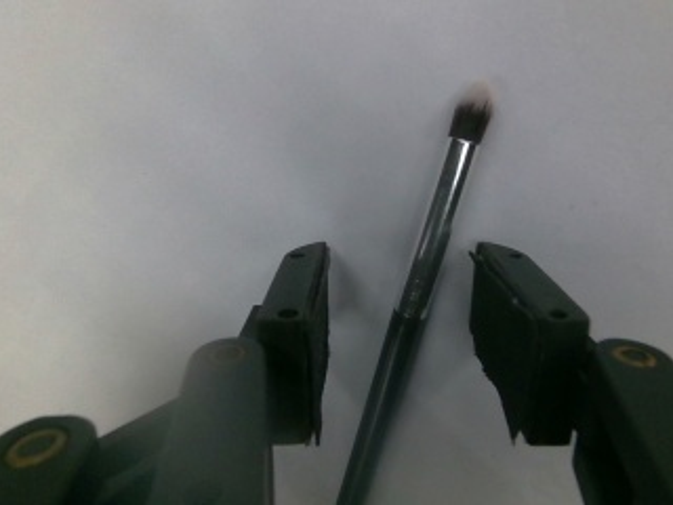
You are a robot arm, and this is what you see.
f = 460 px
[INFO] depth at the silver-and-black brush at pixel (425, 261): 4.1 inches
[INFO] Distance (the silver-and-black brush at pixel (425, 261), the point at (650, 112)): 2.2 inches
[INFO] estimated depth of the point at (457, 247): 4.1 inches
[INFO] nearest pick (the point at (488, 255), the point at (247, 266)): the point at (488, 255)
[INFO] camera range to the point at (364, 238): 4.2 inches
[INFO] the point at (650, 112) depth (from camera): 3.6 inches
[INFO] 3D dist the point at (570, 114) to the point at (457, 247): 1.5 inches
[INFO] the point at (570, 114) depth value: 3.7 inches
